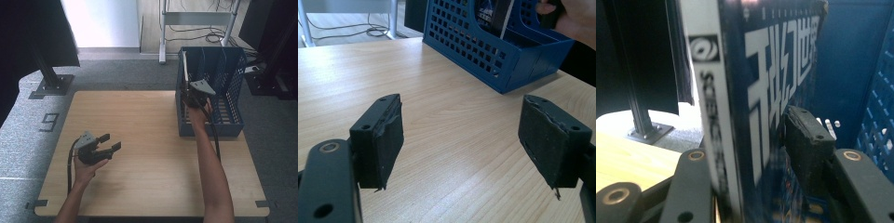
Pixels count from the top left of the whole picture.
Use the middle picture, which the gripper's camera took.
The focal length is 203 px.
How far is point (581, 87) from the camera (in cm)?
48.1
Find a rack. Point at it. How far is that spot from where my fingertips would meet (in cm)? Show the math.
Where the fingertips would meet: pixel (457, 102), depth ≈ 10.8 cm
Rack: pixel (470, 50), depth ≈ 40.5 cm
Forward = object depth − fingertip depth = 40.5 − 10.8 = 29.7 cm
Right of the fingertips ≈ 3.9 cm
Down from the fingertips ≈ -11.8 cm
Total distance = √(forward² + right² + down²) = √(29.7² + 3.9² + (-11.8)²) = 32.2 cm
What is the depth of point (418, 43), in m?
0.493
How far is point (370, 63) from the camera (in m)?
0.372
